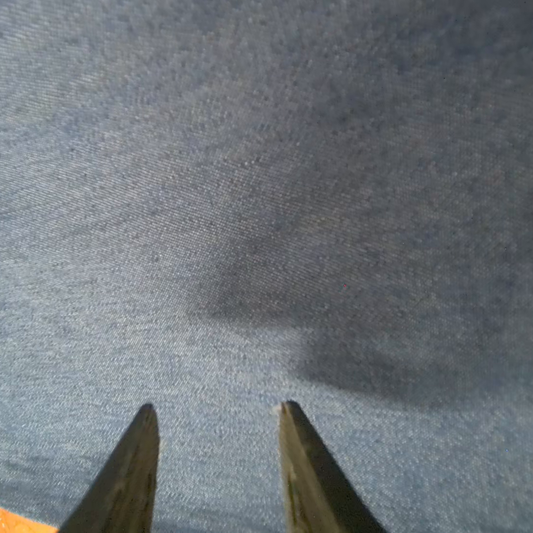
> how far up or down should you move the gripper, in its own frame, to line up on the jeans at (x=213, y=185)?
up: 5.4cm
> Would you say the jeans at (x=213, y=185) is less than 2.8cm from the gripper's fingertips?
no
